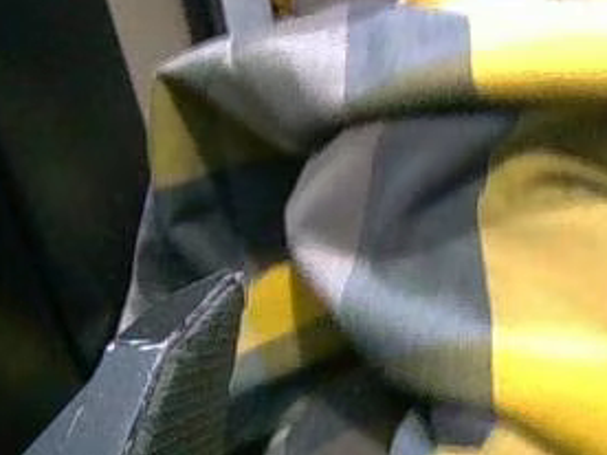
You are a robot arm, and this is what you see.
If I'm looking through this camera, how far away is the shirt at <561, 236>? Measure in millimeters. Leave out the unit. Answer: 182
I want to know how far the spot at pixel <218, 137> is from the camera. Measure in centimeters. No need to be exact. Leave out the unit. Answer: 28
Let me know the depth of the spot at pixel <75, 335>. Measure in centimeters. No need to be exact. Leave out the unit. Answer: 31
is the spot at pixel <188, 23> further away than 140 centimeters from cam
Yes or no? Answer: no
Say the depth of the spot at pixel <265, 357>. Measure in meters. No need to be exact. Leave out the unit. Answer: 0.23
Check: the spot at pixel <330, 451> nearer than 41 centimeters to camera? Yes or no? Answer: yes
